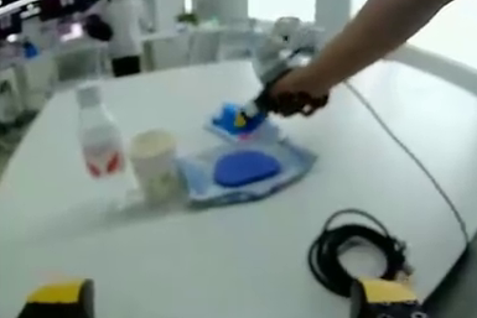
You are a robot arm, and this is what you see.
Distance of the white cup from the lens? In inches, please. Leave out the unit.
12.8
how long is the thing, the white cup
In inches, please. Leave out the unit.
3.9
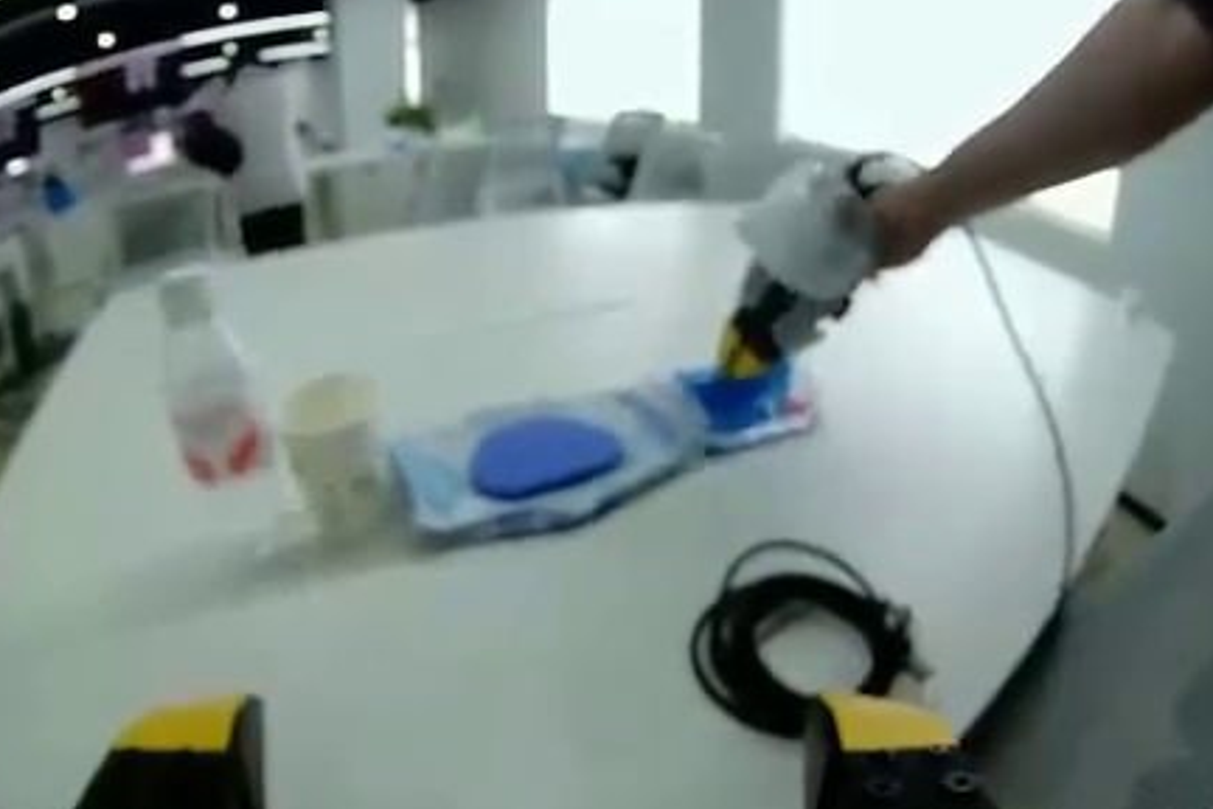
Distance of the plastic bottle from the lens? In inches, please. Leave out the unit.
11.1
how long is the thing, the paper cup
In inches, please. Leave out the unit.
3.9
